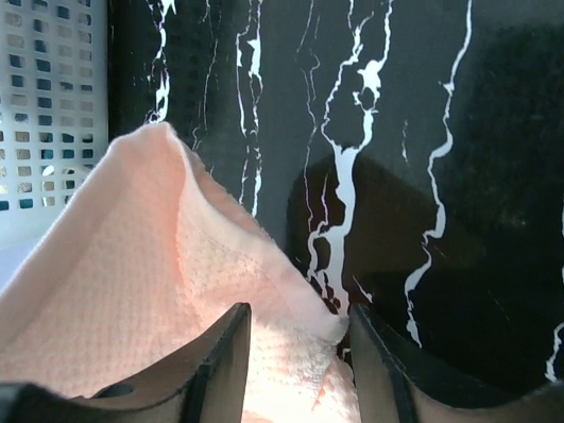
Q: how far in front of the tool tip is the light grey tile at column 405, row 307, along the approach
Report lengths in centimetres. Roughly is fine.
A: I can't find the light grey tile in this picture.
Q: Quick check: fingertips to the pink fabric at column 152, row 266, along the approach axis, how far (centimetres)? Roughly is fine.
A: About 2 cm along the axis.
